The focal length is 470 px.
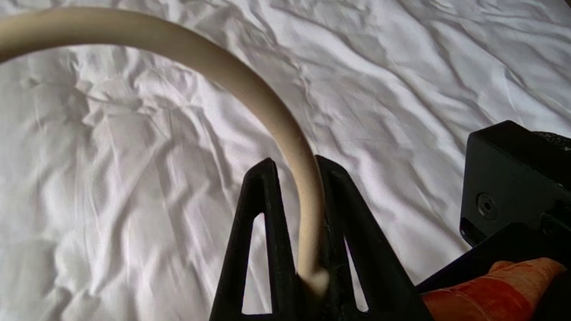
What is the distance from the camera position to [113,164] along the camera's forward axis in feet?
1.57

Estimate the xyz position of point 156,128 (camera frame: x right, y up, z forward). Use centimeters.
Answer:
(-14.5, 3.5, 51.4)

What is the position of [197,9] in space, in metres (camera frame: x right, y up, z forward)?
(-0.120, 0.200, 0.628)

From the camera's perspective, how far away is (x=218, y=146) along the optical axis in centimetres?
50.9

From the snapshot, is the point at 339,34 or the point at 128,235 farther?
the point at 339,34

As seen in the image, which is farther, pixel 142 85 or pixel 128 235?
pixel 142 85

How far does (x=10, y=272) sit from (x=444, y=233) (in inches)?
16.45

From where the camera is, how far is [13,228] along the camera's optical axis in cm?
42.9

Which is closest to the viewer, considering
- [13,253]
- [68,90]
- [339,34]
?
[13,253]

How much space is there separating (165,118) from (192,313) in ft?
0.74

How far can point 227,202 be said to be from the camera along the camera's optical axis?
1.531ft

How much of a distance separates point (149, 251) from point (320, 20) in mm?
382

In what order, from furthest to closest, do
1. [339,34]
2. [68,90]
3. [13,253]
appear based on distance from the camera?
1. [339,34]
2. [68,90]
3. [13,253]

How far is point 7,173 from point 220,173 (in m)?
0.22

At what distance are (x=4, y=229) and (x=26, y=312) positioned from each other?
3.52 inches

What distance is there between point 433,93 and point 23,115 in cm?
47.4

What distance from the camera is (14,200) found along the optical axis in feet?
1.46

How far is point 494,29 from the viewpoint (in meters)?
0.66

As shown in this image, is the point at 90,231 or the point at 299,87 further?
the point at 299,87

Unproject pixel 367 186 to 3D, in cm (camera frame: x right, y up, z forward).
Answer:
(8.3, -2.8, 49.4)

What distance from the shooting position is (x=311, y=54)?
0.60 metres

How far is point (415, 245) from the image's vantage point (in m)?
0.46

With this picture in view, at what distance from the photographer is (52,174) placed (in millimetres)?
465
